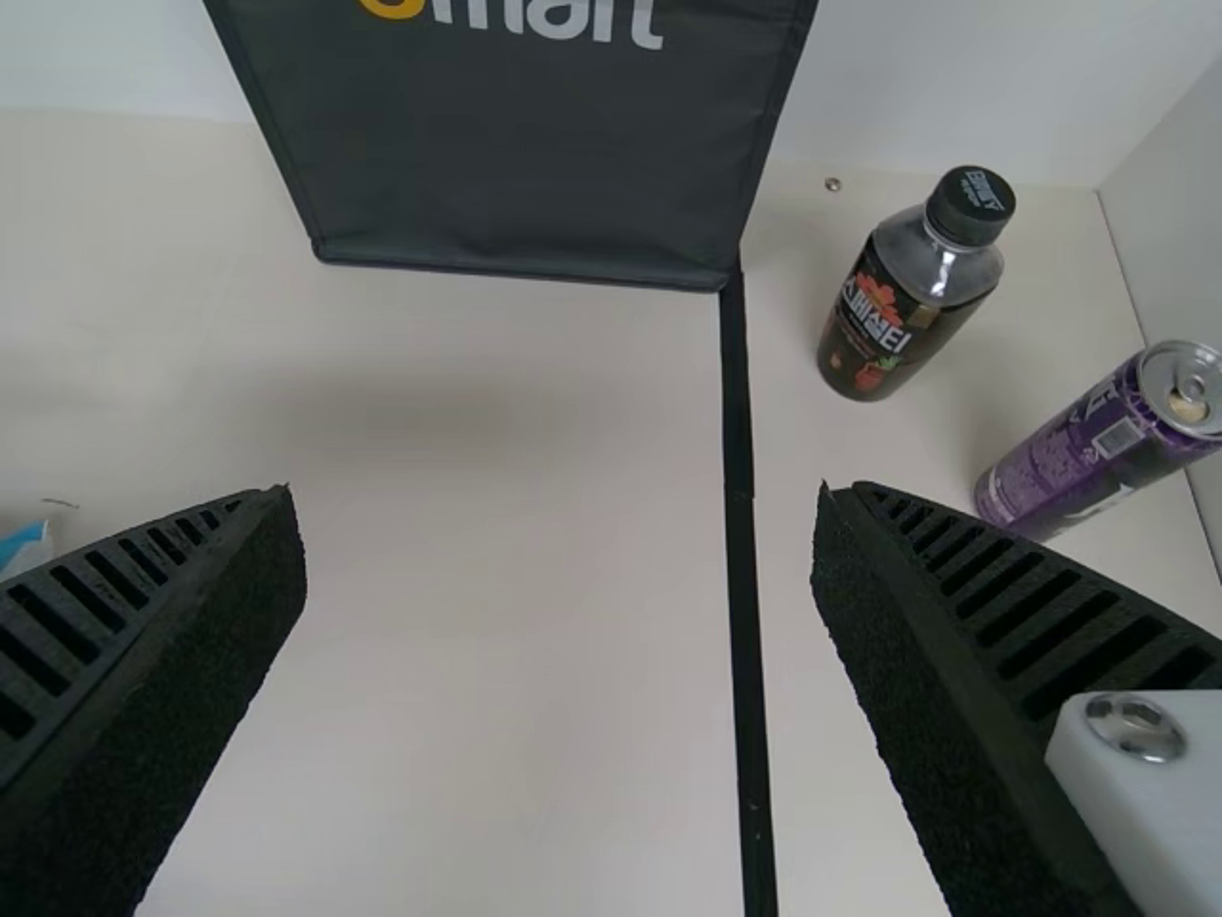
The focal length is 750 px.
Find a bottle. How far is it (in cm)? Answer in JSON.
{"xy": [930, 262], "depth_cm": 40.1}
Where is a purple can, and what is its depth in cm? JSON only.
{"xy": [1148, 421], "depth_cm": 35.0}
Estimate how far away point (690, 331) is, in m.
0.53
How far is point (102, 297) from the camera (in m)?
0.50
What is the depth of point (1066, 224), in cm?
60.3
